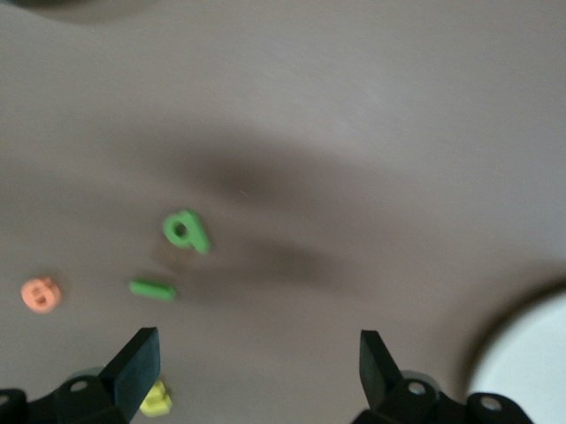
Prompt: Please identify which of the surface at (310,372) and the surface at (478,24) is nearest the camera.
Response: surface at (478,24)

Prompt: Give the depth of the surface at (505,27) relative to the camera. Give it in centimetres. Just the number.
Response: 21.7

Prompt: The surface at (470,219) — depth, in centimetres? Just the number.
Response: 24.7

